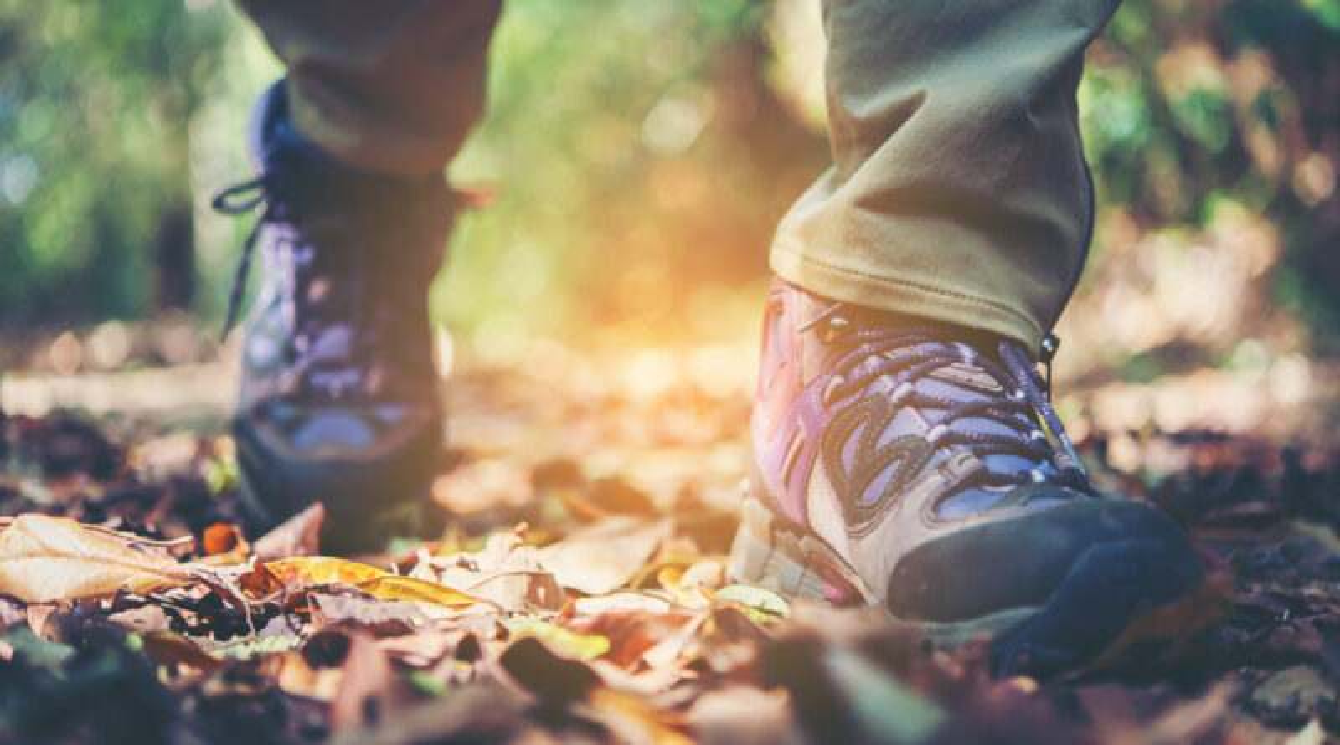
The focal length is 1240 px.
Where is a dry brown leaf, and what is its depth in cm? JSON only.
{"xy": [603, 553], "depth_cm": 66.6}
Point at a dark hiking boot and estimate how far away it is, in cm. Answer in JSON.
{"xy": [942, 493], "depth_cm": 52.3}
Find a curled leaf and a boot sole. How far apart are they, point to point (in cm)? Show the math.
Curled leaf: at (416, 591), depth ~ 54.7 cm
Boot sole: at (1019, 635), depth ~ 46.9 cm
Difference across the image ~ 24.4 cm
Depth difference = 54.7 - 46.9 = 7.8 cm
Distance = sqrt(difference across the image**2 + depth difference**2) = sqrt(24.4**2 + 7.8**2) = 25.6 cm
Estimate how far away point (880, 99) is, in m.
0.599
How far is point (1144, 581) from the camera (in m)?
0.452
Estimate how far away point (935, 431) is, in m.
0.545
